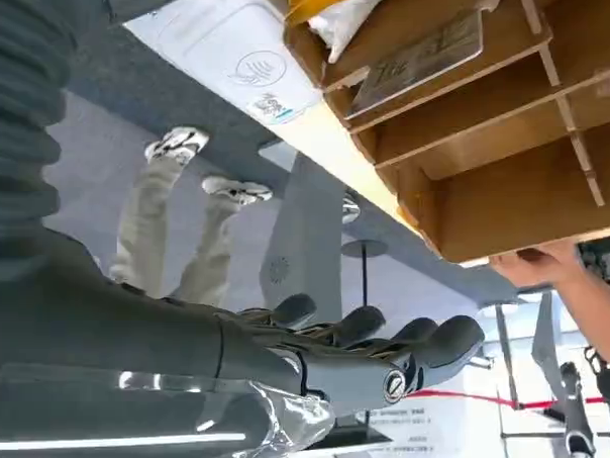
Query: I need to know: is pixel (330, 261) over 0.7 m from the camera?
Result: Yep.
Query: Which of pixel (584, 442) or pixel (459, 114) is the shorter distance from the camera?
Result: Pixel (459, 114).
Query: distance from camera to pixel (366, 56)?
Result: Around 0.20 m.
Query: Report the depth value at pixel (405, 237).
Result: Around 2.47 m.
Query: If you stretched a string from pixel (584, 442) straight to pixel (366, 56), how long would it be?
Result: Around 2.03 m.
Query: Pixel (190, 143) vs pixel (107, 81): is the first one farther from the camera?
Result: Yep.
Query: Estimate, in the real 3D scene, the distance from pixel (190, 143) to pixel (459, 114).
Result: Around 1.51 m.
